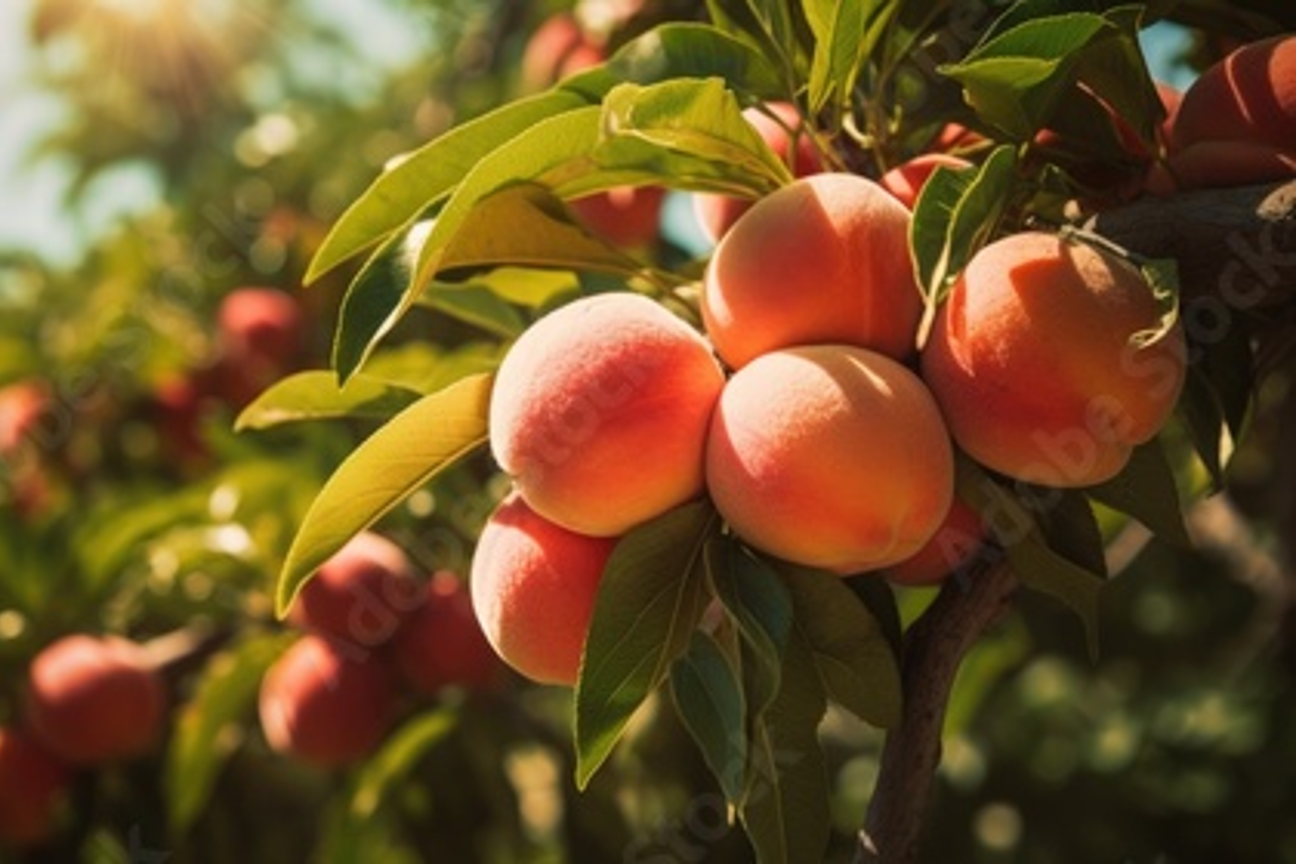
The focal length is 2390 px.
The breadth of the green leaf at (640,624) is about three centimetres.
Edge to edge, the ripe peach at (1050,362) spans seven centimetres.
The span of the cluster of peaches at (368,652) along its longest direction is twelve centimetres.
From the viewpoint of this photo, the green leaf at (640,624) is seventy-one centimetres away.
The distance from the cluster of peaches at (368,652) to the ripe peach at (1050,362) is fifty-seven centimetres.
